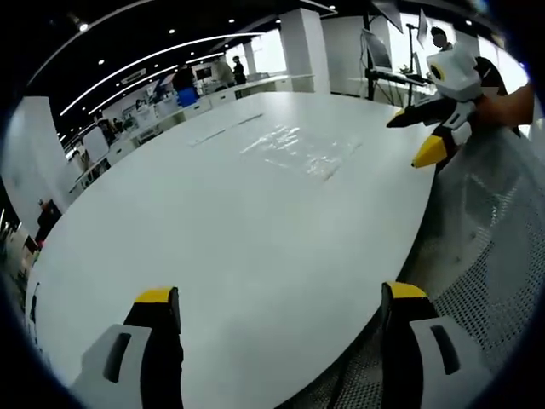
the point at <314, 132> or the point at <164, 86> nearer to camera
A: the point at <314, 132> B: the point at <164, 86>
Answer: A
How far is the point at <329, 325> from me, looking through this camera?
A: 4.9 in B: 2.3 in C: 21.8 in D: 10.3 in
Answer: A
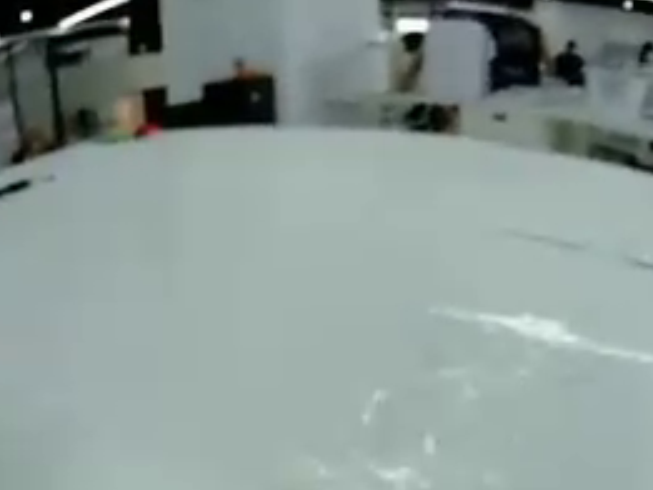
the point at <133, 361> or the point at <291, 188> nearer to camera
A: the point at <291, 188> B: the point at <133, 361>
Answer: B
How far is the point at <456, 241> from me, looking through this camera?
A: 72.5 in B: 47.6 in C: 20.5 in D: 31.2 in
Answer: C
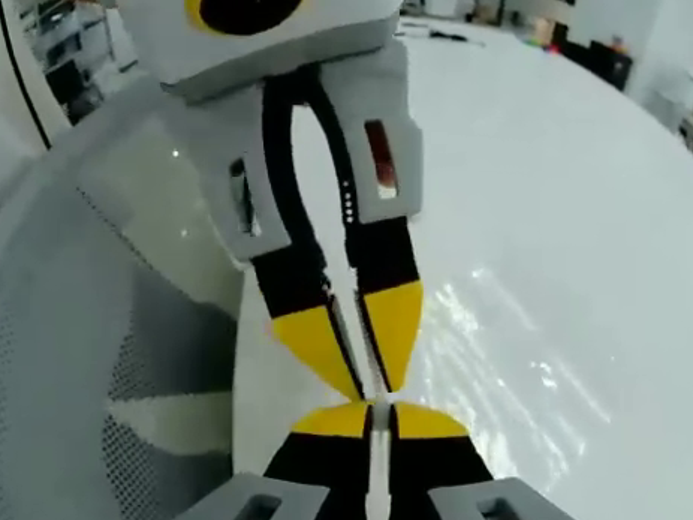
the point at <493, 331> or the point at <470, 403> nearer to camera
A: the point at <470, 403> B: the point at <493, 331>
Answer: A
How far is the point at <499, 376> from me, looking through this camera?
A: 3.7 in B: 7.5 in C: 1.8 in
Answer: B
